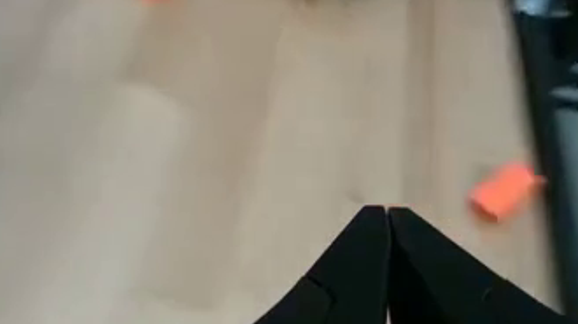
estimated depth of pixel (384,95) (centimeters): 39.6
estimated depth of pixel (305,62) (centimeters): 40.0
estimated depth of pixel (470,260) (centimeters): 8.0
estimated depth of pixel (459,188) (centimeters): 36.2
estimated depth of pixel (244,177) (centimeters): 33.3
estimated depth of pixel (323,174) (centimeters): 34.6
